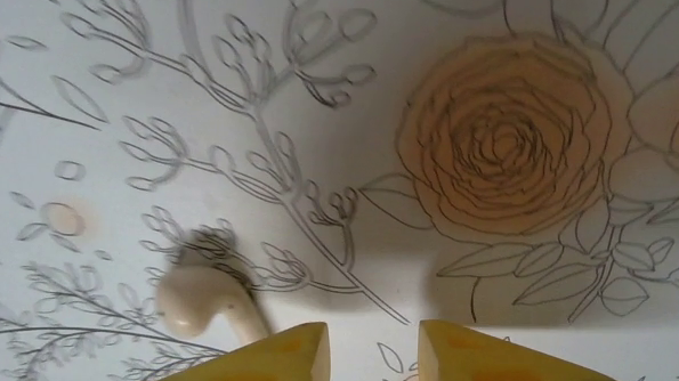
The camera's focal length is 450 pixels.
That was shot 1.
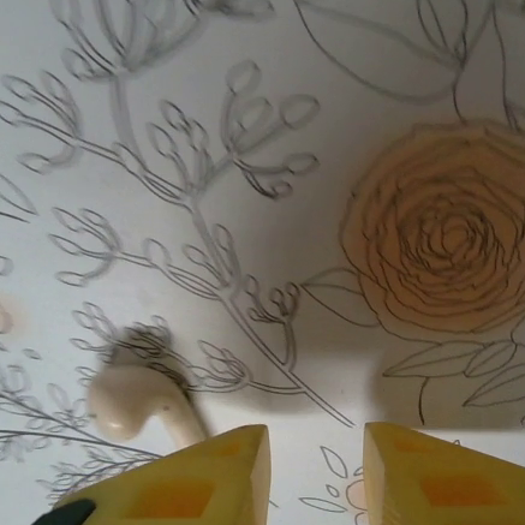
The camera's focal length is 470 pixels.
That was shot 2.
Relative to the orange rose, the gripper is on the left.
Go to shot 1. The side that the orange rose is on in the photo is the right.
